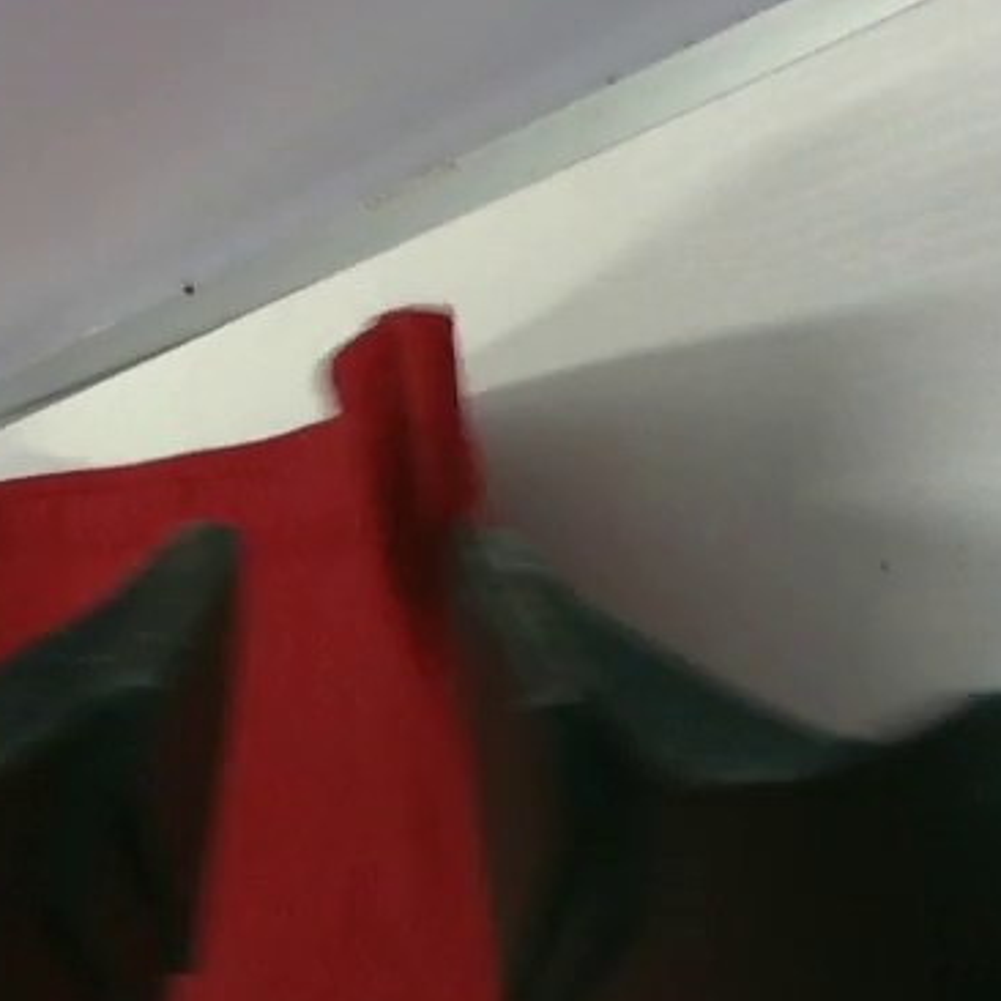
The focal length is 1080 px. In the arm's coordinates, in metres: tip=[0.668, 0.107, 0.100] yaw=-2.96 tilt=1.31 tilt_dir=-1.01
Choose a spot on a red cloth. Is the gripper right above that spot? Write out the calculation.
Red cloth: pixel (345, 901)
Where the gripper would land: (713, 536)
Gap right in the picture ≈ -0.113 m
Gap up in the picture ≈ -0.082 m
Picture right, in the arm's axes = (cos(yaw), sin(yaw)) = (cos(-2.96), sin(-2.96)) = (-0.984, -0.181)
Picture up, in the arm's axes = (-sin(yaw), cos(yaw)) = (0.181, -0.984)
Move = gap right × picture right + gap up × picture up = -0.113 × (-0.984, -0.181) + (-0.082) × (0.181, -0.984) = (0.096, 0.101) m
New position = tip + move = (0.668, 0.107) + (0.096, 0.101) = (0.764, 0.208) m
Distance to move = √(0.096² + 0.101²) = 0.139 m
Lined up (within 0.02 m)? 0.139 ≥ 0.02, so no
